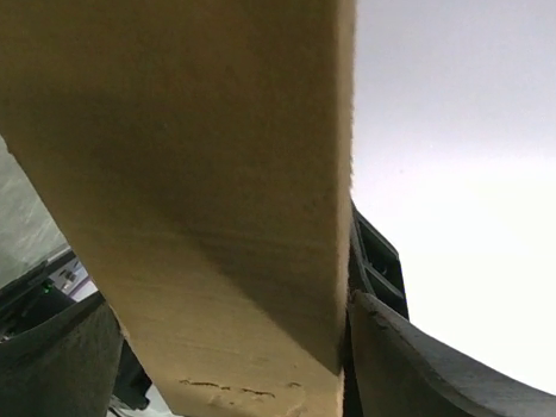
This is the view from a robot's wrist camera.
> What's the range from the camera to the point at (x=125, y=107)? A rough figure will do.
8 centimetres
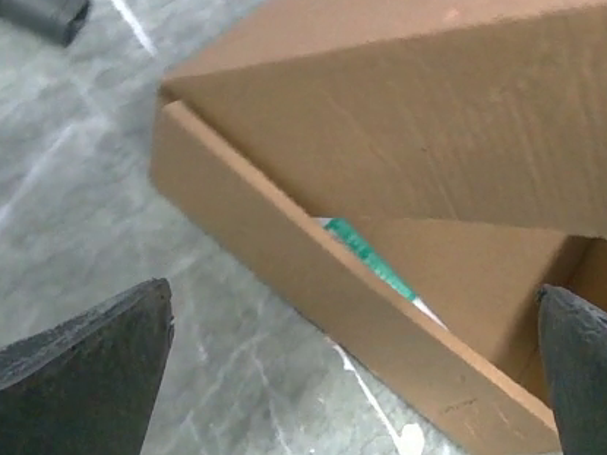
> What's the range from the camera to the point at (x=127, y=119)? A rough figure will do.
27 centimetres
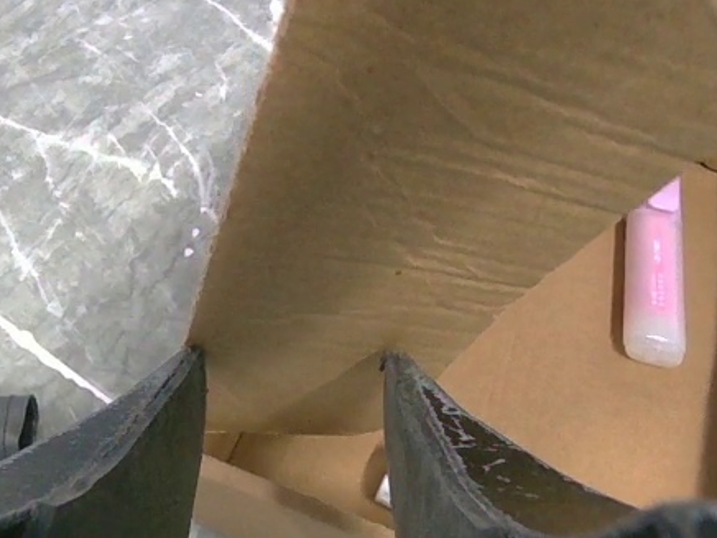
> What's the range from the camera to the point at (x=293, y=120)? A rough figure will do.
9 centimetres
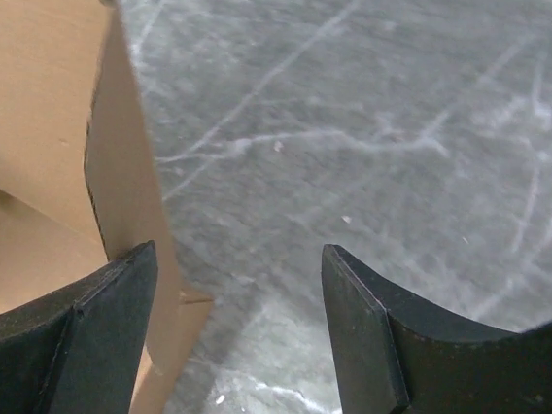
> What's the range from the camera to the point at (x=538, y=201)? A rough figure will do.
26 centimetres
